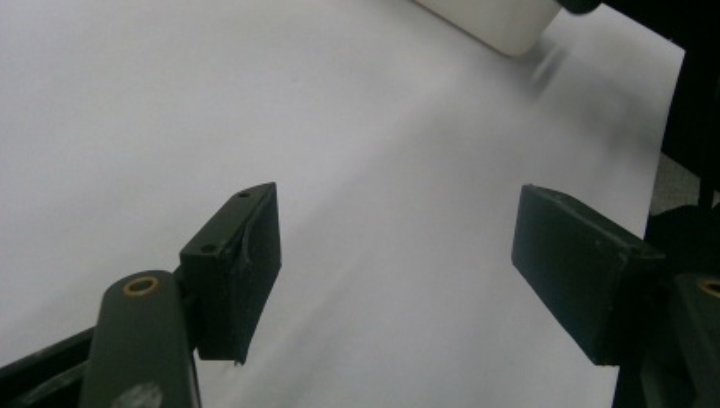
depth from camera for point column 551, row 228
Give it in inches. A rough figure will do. 4 in.
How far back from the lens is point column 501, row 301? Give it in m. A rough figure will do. 0.20 m.
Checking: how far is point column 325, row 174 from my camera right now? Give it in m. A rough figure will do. 0.21 m.
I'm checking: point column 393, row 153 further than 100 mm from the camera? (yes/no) Yes.
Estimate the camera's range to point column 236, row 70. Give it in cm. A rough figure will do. 24 cm.
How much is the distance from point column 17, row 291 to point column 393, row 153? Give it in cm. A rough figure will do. 19 cm.
